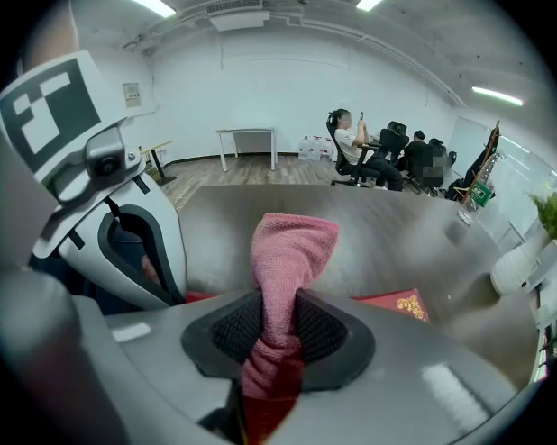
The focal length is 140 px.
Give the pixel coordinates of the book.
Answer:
(398, 303)

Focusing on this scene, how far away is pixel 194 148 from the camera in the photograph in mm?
2693

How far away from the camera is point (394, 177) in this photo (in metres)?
1.271

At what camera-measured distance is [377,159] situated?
132.4cm

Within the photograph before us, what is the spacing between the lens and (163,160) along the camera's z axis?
2.600 meters

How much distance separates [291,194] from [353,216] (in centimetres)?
15.3

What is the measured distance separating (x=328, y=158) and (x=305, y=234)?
3304 millimetres

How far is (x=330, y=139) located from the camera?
8.386 ft

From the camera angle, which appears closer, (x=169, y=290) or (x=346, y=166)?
(x=169, y=290)

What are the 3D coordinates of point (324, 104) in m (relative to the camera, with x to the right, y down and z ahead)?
(0.925, -2.368, 2.149)

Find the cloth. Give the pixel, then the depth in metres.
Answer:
(294, 249), 0.110 metres

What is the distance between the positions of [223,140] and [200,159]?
0.795 meters

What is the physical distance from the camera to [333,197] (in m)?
0.320

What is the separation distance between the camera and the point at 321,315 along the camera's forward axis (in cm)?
6.6

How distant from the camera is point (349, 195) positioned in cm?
33.2

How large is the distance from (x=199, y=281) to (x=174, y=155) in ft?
13.267

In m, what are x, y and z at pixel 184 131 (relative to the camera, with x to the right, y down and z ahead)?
(-2.163, -2.104, 2.411)

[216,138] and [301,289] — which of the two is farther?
[216,138]

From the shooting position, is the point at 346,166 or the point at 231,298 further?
the point at 346,166
